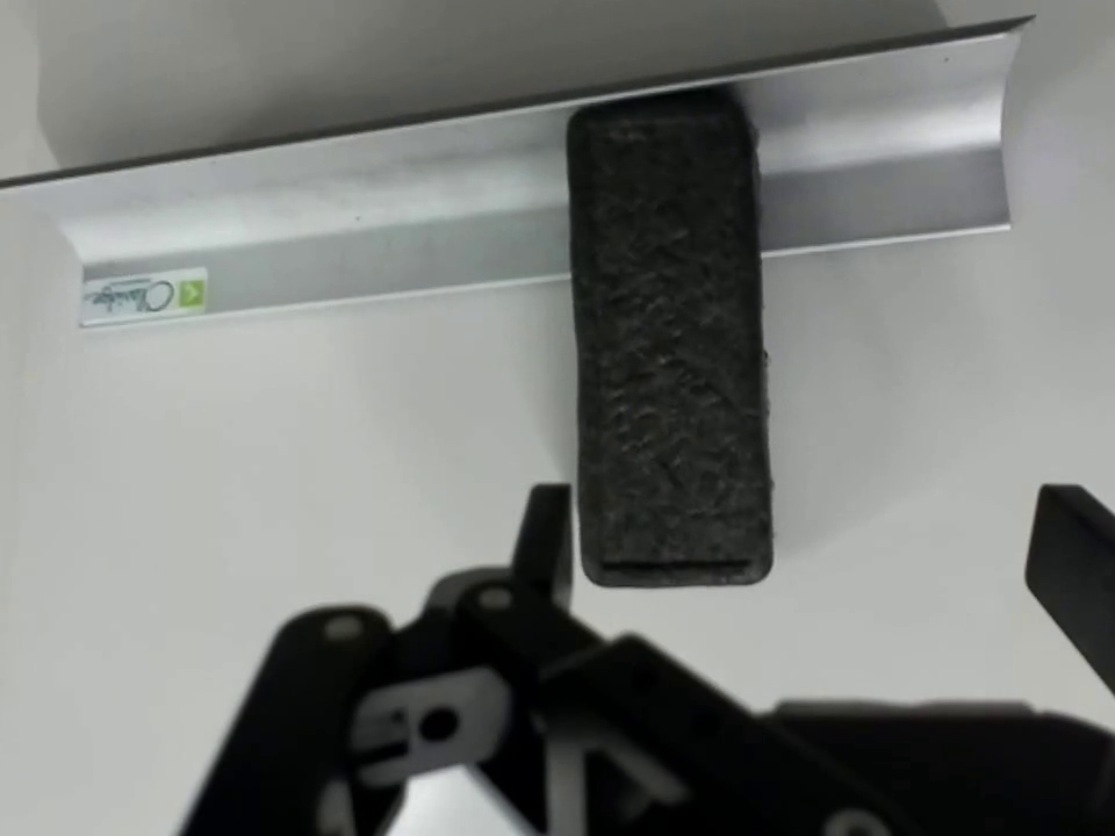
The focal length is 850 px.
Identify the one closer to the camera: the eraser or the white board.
eraser
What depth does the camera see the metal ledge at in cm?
28.5
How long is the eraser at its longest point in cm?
12.7
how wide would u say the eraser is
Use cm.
4.8
